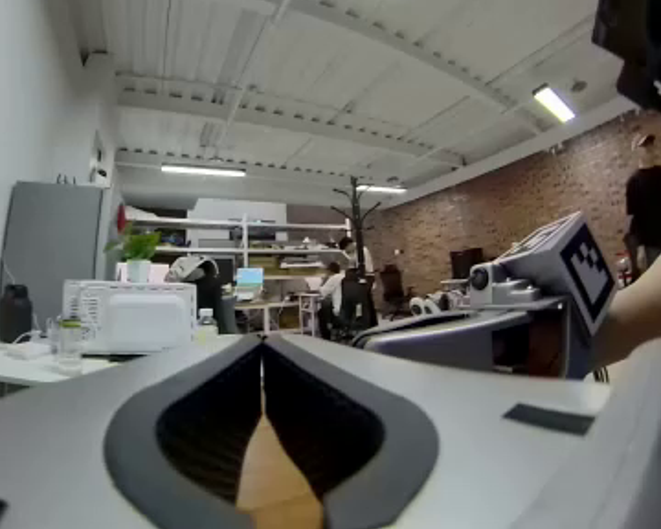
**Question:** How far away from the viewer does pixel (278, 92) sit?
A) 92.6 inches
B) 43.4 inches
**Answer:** A

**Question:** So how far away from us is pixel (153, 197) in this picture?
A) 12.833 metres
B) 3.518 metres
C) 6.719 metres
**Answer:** B

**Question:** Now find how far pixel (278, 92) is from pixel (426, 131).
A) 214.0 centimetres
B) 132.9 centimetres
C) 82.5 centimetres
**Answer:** A

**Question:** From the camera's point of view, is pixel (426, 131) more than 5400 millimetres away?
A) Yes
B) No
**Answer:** B

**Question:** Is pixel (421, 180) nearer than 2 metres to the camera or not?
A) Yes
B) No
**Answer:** B

